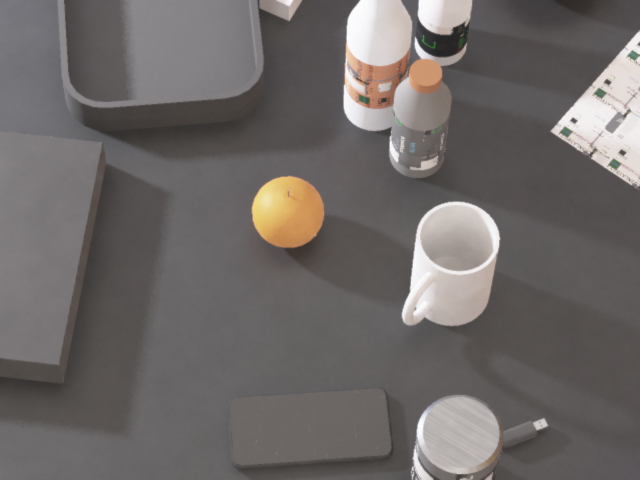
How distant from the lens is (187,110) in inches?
82.37

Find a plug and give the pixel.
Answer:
(523,432)

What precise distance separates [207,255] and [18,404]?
0.230m

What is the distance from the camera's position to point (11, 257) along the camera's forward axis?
1.996 meters

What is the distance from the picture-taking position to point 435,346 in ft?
6.571

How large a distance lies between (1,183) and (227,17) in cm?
30.3

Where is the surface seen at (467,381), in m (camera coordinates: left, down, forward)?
(-0.136, 0.130, 1.986)

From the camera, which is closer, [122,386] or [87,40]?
[122,386]

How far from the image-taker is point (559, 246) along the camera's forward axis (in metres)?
2.056

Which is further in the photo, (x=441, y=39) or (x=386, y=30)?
(x=441, y=39)

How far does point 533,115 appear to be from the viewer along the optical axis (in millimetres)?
2127

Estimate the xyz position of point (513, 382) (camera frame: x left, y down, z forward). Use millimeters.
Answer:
(-178, 131, 1986)

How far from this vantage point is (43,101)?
2.125m

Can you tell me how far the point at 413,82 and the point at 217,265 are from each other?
0.843 ft

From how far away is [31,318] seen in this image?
1966mm

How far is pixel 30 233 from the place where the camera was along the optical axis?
6.589 ft

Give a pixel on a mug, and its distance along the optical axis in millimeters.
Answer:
(452,249), 2032 millimeters

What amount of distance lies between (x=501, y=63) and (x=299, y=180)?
0.269 meters
